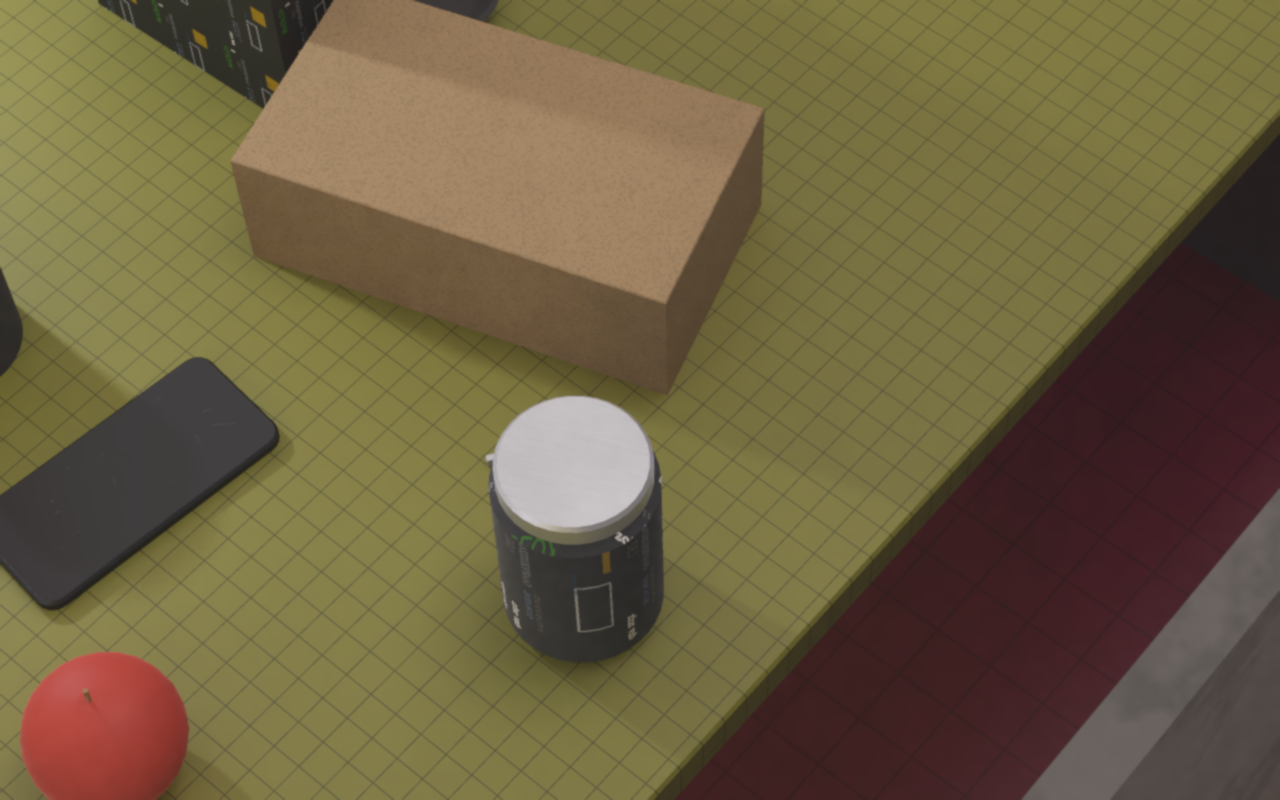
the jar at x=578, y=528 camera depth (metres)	1.18
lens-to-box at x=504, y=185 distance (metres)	1.35
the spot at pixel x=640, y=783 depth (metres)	1.25
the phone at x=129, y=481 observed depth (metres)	1.34
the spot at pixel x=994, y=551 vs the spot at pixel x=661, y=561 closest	spot at pixel x=661, y=561
